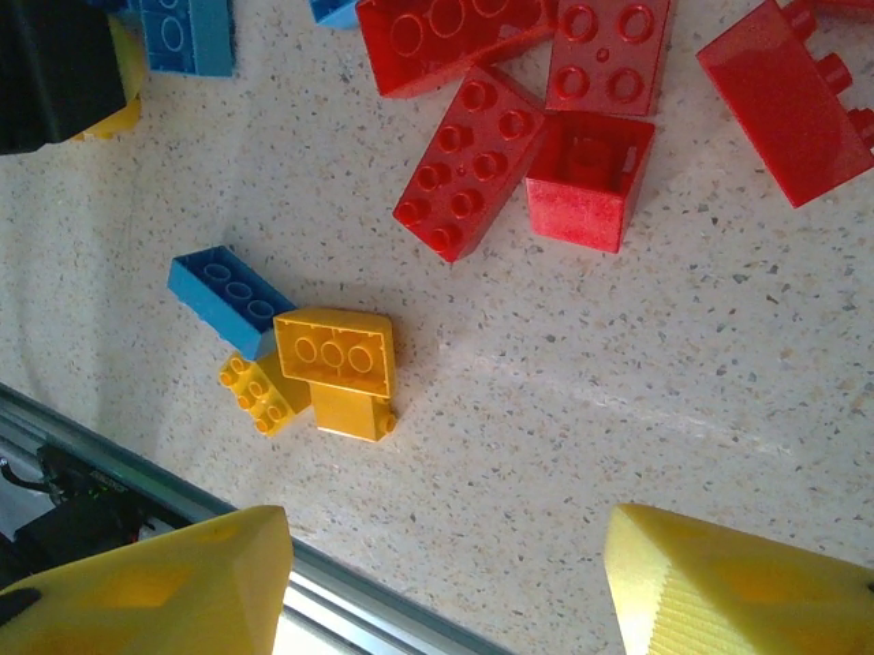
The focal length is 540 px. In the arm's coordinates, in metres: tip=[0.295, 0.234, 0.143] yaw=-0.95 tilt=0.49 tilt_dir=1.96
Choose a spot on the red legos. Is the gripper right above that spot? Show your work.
Red legos: pixel (471, 165)
Going straight down, the gripper lands at: (605, 316)
Offset right in the picture ~ -0.044 m
Offset up in the picture ~ 0.056 m
Picture right, in the arm's axes = (cos(yaw), sin(yaw)) = (cos(-0.95), sin(-0.95)) = (0.582, -0.813)
Picture up, in the arm's axes = (-sin(yaw), cos(yaw)) = (0.813, 0.582)
Move = offset right * picture right + offset up * picture up = -0.044 * (0.582, -0.813) + 0.056 * (0.813, 0.582) = (0.020, 0.068) m
New position = tip + move = (0.295, 0.234) + (0.020, 0.068) = (0.315, 0.302) m
Distance to move = sqrt(0.020**2 + 0.068**2) = 0.071 m
Lined up (within 0.02 m)? 0.071 >= 0.02, so no
